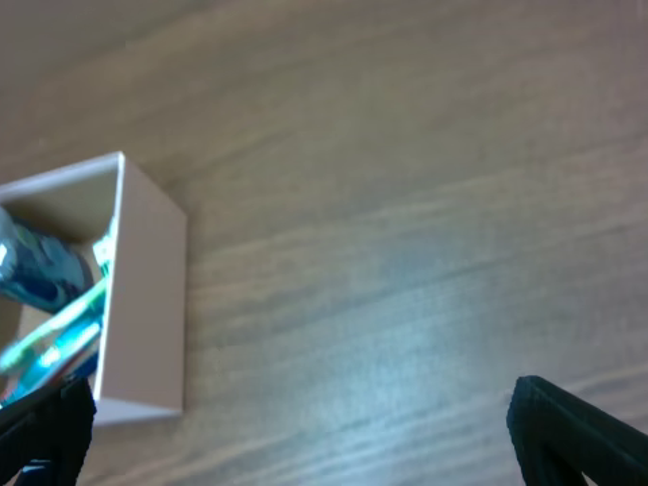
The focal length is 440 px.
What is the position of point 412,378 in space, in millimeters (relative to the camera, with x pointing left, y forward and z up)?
(-62, 316, -96)

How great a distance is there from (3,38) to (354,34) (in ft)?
1.52

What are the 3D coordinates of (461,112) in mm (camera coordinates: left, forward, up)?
(-124, 406, 118)

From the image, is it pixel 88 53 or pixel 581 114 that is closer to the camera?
pixel 581 114

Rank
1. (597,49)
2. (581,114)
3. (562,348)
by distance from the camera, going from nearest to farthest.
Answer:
(562,348) < (581,114) < (597,49)

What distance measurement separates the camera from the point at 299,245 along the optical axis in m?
0.38

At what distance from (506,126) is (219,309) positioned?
0.29 m

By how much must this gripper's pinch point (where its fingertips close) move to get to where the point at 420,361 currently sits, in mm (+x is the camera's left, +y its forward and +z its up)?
(-75, 225, -50)

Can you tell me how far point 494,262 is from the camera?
339mm

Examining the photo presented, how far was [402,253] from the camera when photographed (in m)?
0.36

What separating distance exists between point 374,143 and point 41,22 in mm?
472

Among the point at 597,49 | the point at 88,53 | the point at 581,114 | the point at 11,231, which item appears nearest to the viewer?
the point at 11,231

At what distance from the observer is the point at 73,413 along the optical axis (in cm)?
8.6

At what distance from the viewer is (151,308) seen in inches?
12.73

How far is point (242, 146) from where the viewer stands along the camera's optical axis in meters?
0.45

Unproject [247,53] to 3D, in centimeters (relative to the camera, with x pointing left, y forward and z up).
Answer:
(9.1, 51.0, 22.4)

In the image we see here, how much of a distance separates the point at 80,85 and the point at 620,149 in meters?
0.61

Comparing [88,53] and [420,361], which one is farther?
[88,53]

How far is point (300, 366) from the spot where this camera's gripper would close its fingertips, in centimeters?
25.0

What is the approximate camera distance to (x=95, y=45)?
580mm

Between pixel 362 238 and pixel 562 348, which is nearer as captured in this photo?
pixel 562 348

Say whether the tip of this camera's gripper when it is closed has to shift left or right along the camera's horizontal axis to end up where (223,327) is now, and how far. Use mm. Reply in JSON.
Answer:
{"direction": "left", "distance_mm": 79}

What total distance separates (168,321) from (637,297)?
0.34m

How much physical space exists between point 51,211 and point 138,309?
0.16m

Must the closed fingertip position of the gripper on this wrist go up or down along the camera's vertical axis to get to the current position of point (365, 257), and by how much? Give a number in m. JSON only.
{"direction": "up", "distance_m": 0.023}

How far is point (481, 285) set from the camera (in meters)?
0.33

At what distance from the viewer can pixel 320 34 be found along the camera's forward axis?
49.5cm
